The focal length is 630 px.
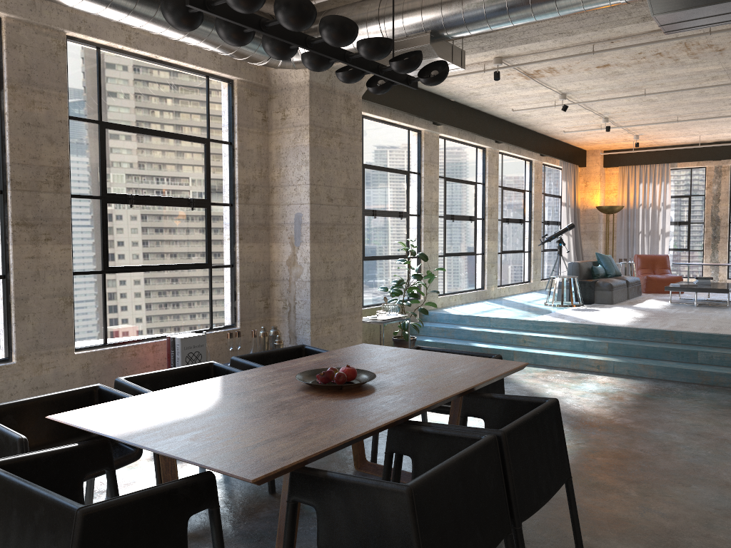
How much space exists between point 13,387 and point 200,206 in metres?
2.31

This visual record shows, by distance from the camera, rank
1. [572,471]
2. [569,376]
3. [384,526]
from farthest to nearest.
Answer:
1. [569,376]
2. [572,471]
3. [384,526]

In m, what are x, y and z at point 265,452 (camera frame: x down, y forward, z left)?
(0.66, 2.33, 0.37)

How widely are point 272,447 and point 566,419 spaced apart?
12.1 ft

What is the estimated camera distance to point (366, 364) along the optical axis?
13.0ft

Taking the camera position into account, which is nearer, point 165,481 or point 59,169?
point 165,481

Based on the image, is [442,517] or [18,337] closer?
[442,517]

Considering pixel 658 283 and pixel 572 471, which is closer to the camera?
pixel 572 471

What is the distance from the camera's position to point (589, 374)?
719 cm

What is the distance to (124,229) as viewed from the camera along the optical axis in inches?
216

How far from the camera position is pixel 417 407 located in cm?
294

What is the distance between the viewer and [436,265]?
32.3ft

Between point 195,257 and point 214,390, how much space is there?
3074mm

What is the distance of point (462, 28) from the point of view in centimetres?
501

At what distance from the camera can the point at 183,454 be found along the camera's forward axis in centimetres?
231

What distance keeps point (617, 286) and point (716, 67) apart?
12.7ft

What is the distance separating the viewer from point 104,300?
17.6ft

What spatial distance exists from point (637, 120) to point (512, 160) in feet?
7.55

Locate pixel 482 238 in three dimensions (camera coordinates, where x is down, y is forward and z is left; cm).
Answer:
(-63, 1131, -209)

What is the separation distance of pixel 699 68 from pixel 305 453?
7771 millimetres

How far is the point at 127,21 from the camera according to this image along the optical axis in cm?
478

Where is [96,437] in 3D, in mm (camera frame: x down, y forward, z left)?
(885, 3436, 1463)

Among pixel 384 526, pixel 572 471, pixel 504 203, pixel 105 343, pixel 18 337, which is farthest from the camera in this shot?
pixel 504 203
